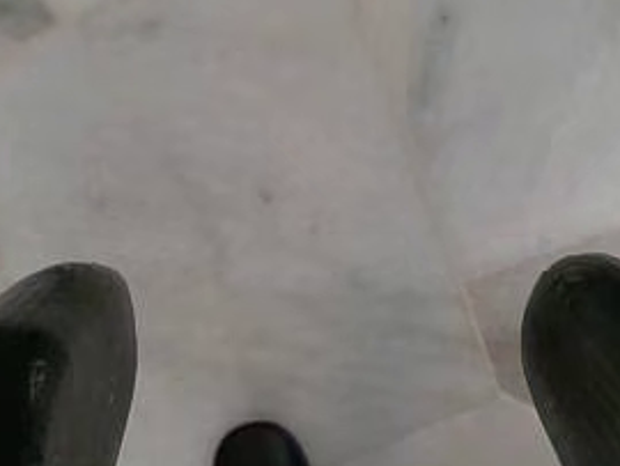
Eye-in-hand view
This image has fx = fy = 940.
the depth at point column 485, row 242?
27.3 inches.
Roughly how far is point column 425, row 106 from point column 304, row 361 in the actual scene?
8.3 inches.
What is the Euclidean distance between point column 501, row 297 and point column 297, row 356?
6.1 inches.
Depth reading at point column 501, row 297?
27.1 inches.
